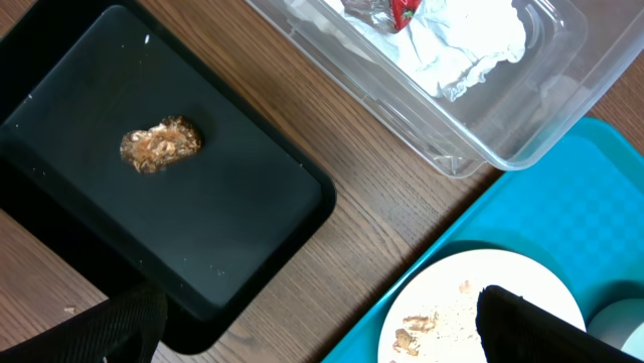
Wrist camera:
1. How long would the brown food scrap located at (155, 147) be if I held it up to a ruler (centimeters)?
6.7 cm or so.
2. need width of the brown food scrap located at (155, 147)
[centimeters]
Looks like 3.3 cm.
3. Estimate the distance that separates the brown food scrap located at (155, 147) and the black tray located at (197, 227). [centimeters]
Just about 7.8 cm.
